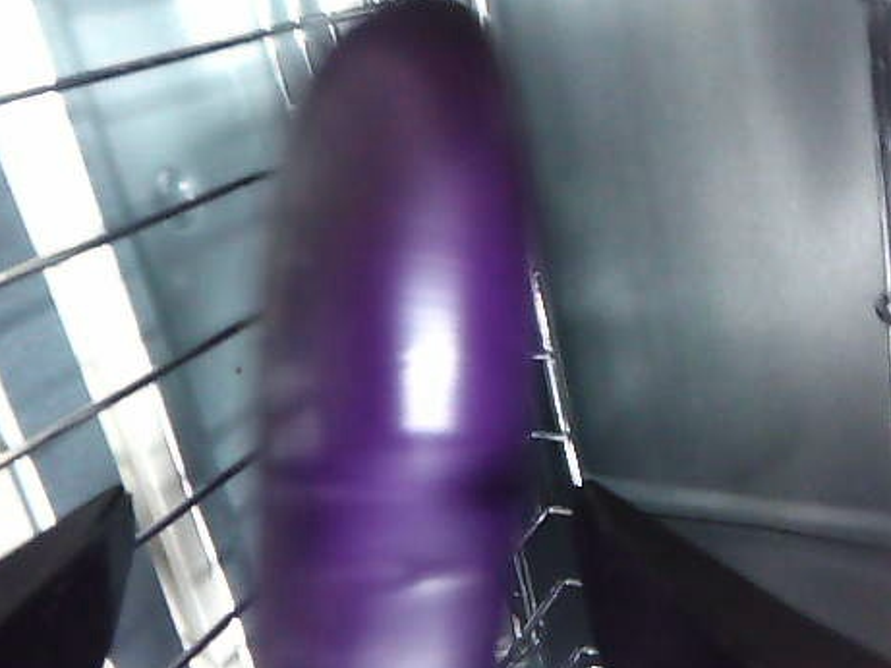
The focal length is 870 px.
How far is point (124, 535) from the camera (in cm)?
11.8
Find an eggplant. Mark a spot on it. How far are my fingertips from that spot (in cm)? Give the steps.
Where the fingertips would meet: pixel (358, 511), depth ≈ 12.3 cm
Eggplant: pixel (399, 333), depth ≈ 11.3 cm
Ahead = object depth - fingertip depth = 11.3 - 12.3 = -1.0 cm
Right of the fingertips ≈ 0.5 cm
Down from the fingertips ≈ -2.6 cm
Total distance = √(ahead² + right² + down²) = √((-1.0)² + 0.5² + (-2.6)²) = 2.8 cm
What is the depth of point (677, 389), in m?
0.268
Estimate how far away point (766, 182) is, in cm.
23.4
